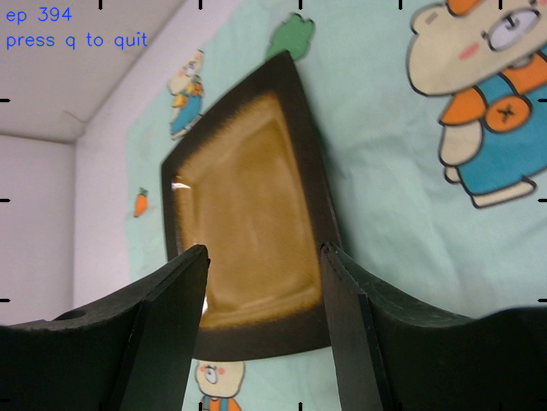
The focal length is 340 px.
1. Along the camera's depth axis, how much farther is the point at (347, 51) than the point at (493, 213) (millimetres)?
64
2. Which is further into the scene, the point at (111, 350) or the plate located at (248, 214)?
plate located at (248, 214)
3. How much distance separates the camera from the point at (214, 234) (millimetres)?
301
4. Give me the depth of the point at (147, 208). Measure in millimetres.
423
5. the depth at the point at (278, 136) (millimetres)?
249
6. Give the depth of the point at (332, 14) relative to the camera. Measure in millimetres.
226
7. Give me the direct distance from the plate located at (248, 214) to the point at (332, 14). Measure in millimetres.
155
